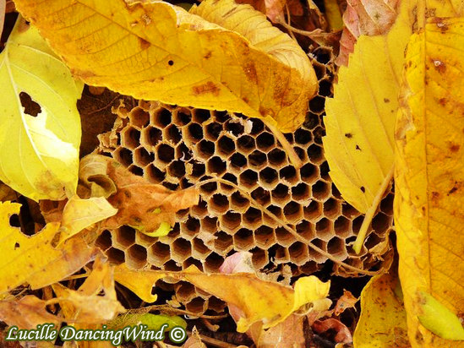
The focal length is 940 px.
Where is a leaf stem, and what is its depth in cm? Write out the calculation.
Pixel: (372, 212)
Edges: (355, 252), (393, 165)
Size in pixels = √((393 - 355)² + (252 - 165)²) = 95 px
True size ≈ 2.4 cm
Depth = focal length × true size / size in pixels = 940 × 2.4 / 95 = 23.7 cm
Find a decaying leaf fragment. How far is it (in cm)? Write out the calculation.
Pixel: (136, 197)
Edges: (79, 169), (175, 216)
Size in pixels = √((175 - 79)² + (216 - 169)²) = 107 px
True size ≈ 2.7 cm
Depth = focal length × true size / size in pixels = 940 × 2.7 / 107 = 23.7 cm
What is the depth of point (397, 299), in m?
0.233
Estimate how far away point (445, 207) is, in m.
0.215
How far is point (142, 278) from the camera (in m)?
0.234
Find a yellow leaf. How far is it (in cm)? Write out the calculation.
Pixel: (83, 214)
Edges: (59, 229), (107, 201)
Size in pixels = √((107 - 59)² + (229 - 201)²) = 56 px
True size ≈ 1.3 cm
Depth = focal length × true size / size in pixels = 940 × 1.3 / 56 = 21.8 cm
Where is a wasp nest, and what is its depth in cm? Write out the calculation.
Pixel: (232, 206)
Edges: (100, 148), (391, 226)
Size in pixels = √((391 - 100)² + (226 - 148)²) = 301 px
True size ≈ 7.9 cm
Depth = focal length × true size / size in pixels = 940 × 7.9 / 301 = 24.7 cm
